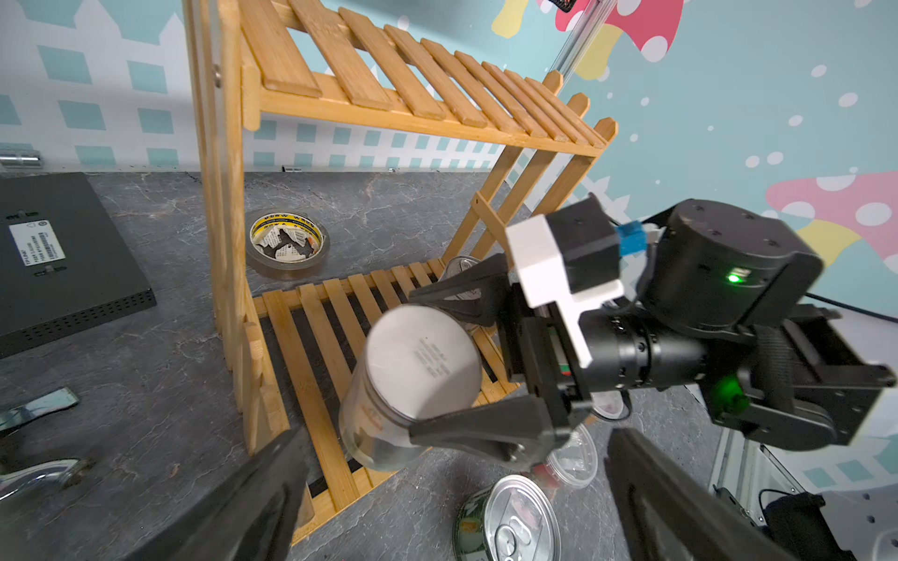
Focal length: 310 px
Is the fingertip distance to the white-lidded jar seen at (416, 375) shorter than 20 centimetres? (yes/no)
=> Yes
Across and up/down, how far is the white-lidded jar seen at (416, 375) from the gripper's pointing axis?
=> 2.2 centimetres to the left / 4.6 centimetres down
